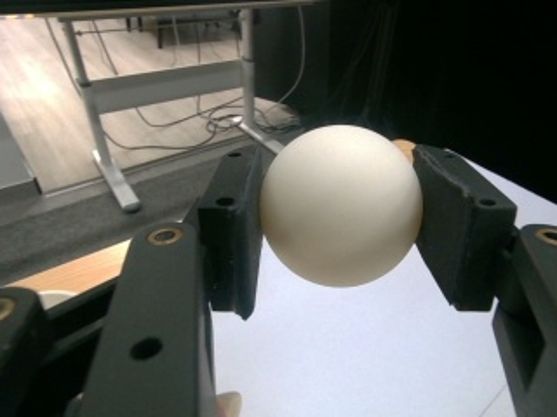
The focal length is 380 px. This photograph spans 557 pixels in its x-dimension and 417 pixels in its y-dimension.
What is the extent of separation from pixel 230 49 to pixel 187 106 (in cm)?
104.1

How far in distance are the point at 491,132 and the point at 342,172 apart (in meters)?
1.432

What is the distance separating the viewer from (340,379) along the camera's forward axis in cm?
33.0

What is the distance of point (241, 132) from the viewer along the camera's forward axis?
2.214m

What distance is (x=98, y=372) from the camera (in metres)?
0.051

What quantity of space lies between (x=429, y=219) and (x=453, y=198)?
1.5 centimetres

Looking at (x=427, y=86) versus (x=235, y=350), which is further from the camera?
(x=427, y=86)

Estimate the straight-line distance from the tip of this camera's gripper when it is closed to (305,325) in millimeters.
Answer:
294

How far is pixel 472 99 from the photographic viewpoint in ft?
4.335

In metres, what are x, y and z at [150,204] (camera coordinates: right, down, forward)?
(-0.535, -0.019, 1.649)

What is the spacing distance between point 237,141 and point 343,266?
6.819 ft

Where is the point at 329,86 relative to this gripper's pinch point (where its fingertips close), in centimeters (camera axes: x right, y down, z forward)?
(25.1, -62.3, 180.8)

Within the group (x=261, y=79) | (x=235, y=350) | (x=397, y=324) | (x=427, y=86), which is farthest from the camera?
(x=261, y=79)

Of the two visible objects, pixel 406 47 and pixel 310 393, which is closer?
pixel 310 393

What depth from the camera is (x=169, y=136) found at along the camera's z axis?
2.143m

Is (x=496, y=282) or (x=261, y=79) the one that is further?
(x=261, y=79)

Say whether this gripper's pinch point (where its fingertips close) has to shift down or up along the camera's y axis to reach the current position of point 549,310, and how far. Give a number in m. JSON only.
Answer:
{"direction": "down", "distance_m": 0.022}

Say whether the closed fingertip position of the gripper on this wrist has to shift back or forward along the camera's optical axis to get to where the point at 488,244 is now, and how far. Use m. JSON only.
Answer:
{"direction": "back", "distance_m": 0.028}

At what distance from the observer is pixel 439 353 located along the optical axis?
350mm

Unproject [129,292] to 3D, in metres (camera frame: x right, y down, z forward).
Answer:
(-0.024, 0.014, 0.064)

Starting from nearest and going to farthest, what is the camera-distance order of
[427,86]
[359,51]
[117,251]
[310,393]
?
[310,393], [117,251], [427,86], [359,51]

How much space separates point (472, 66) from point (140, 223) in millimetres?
1381

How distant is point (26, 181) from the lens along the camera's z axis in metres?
1.630

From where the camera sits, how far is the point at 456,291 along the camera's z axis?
0.280ft

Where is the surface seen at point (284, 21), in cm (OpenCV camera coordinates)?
(3.4, -94.0, 189.4)

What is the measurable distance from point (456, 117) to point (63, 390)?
5.139 feet

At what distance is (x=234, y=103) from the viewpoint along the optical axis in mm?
2547
